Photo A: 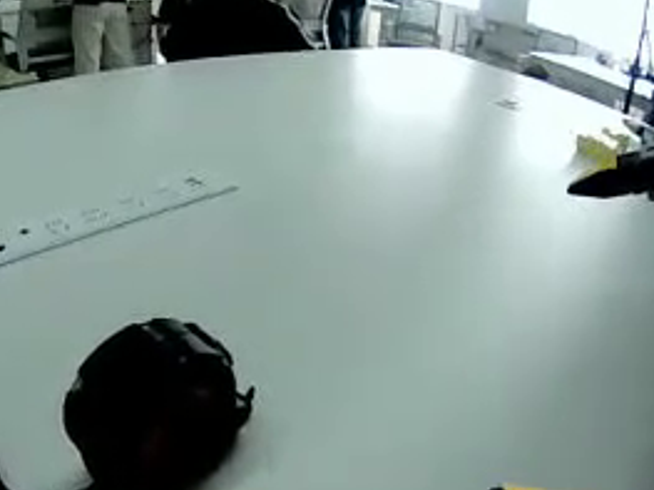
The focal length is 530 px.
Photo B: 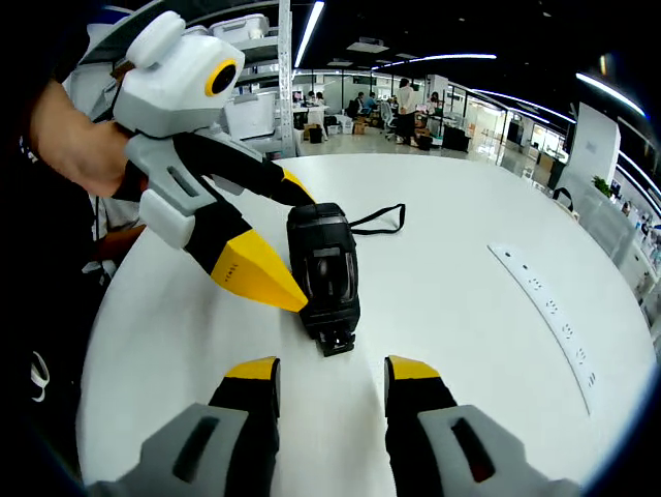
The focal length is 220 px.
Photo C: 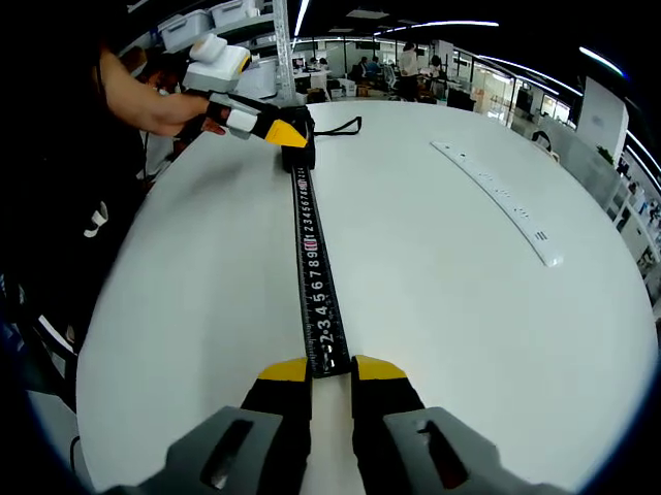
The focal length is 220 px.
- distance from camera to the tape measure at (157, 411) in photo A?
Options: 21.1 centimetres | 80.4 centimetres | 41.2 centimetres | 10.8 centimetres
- 21.1 centimetres
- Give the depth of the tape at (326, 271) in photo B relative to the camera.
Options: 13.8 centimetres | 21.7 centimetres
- 13.8 centimetres
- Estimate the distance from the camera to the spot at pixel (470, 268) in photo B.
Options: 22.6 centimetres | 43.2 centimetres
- 22.6 centimetres
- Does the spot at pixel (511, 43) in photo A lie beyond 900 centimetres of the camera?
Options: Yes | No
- No
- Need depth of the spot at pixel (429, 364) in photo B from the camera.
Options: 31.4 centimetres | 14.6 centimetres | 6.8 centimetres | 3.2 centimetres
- 14.6 centimetres
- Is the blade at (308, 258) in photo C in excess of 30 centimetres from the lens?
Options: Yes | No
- No
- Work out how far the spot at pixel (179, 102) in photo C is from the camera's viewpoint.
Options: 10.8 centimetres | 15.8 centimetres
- 15.8 centimetres
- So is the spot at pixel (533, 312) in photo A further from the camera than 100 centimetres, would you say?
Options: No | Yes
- No
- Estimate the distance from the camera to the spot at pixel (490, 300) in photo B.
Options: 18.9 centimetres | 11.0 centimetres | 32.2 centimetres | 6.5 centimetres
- 18.9 centimetres
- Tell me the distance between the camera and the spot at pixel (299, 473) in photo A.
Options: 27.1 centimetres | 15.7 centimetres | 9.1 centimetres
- 27.1 centimetres
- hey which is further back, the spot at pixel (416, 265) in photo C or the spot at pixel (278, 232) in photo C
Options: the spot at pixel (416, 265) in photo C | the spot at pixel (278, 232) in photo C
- the spot at pixel (278, 232) in photo C
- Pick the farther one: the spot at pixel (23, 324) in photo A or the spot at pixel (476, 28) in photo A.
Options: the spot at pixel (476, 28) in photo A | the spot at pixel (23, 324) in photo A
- the spot at pixel (476, 28) in photo A
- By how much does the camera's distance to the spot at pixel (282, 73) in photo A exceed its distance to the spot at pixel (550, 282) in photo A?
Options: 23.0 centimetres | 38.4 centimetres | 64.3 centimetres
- 64.3 centimetres
